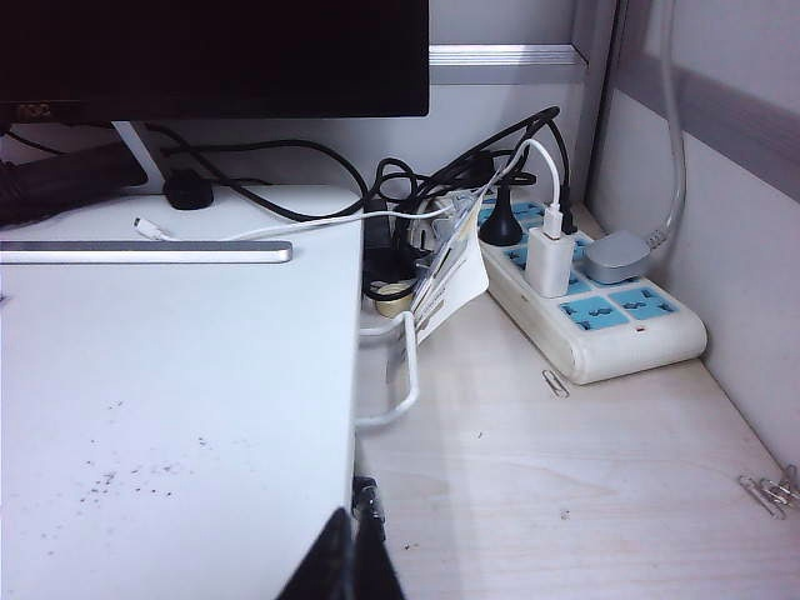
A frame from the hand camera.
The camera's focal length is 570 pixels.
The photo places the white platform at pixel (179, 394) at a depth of 27.4 cm.
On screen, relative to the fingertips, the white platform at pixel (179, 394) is higher.
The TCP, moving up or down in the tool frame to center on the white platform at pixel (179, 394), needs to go 10.1 cm down.
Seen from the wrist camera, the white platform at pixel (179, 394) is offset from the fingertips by 10.3 cm left.
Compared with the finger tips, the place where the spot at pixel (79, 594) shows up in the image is lower.
